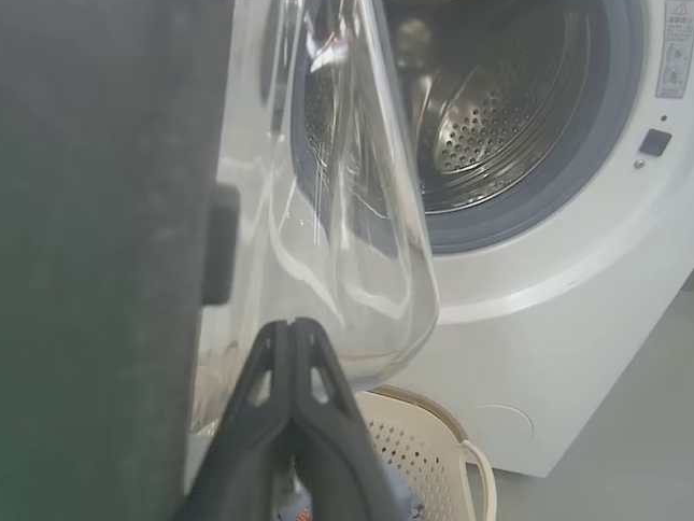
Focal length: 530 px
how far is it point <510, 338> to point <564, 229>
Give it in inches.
5.0 inches
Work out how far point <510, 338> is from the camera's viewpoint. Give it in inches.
22.7 inches
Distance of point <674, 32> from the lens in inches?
17.1 inches
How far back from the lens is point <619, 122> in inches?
19.1 inches
